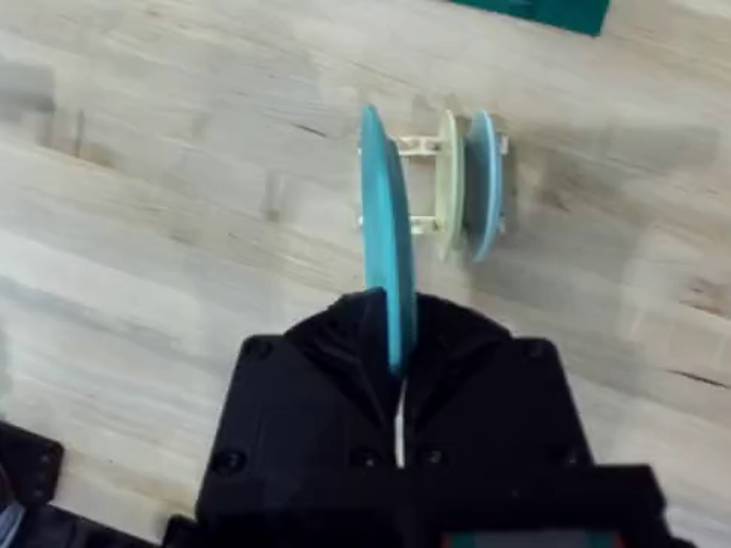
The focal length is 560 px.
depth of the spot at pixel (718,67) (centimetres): 43
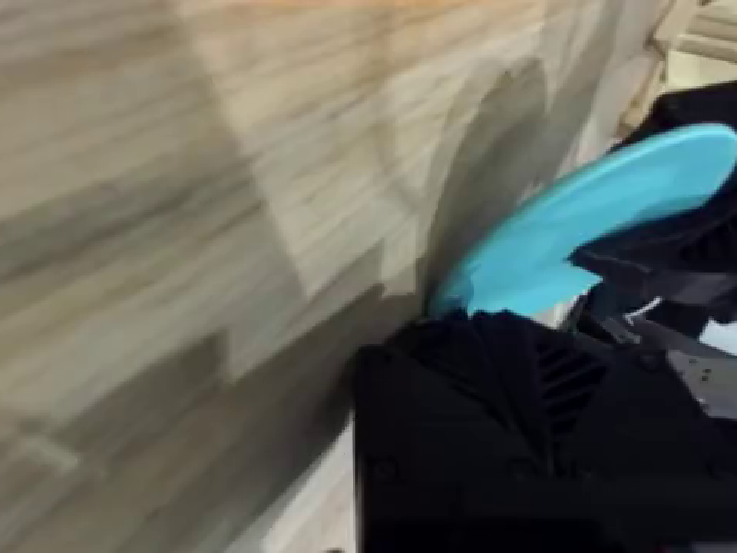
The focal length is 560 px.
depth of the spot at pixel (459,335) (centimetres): 18
